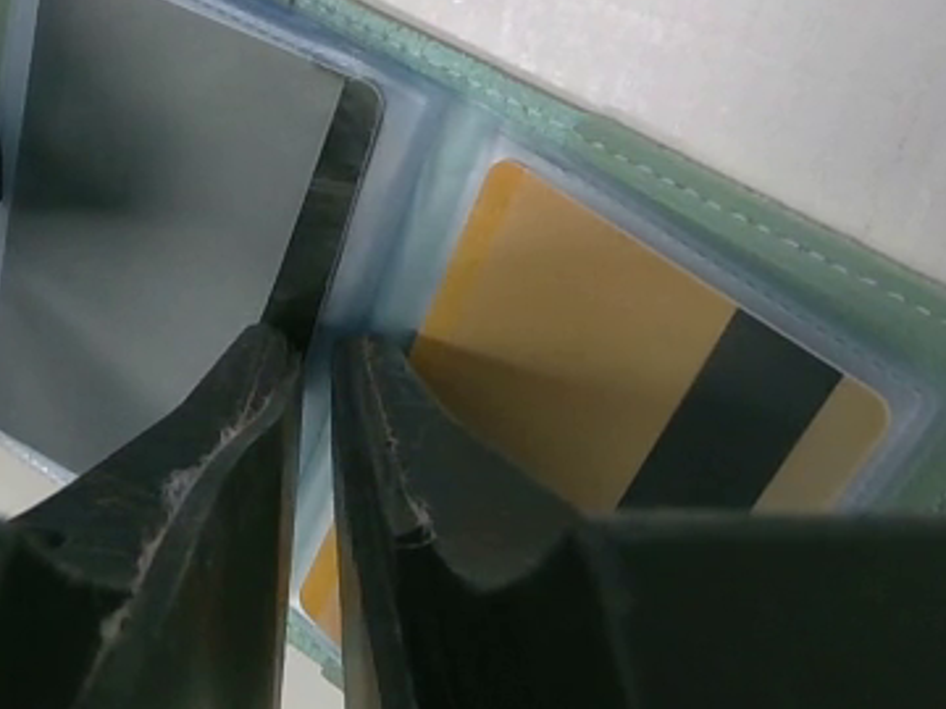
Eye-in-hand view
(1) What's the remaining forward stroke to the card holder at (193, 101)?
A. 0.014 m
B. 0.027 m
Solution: B. 0.027 m
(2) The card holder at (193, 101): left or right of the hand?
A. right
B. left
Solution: B. left
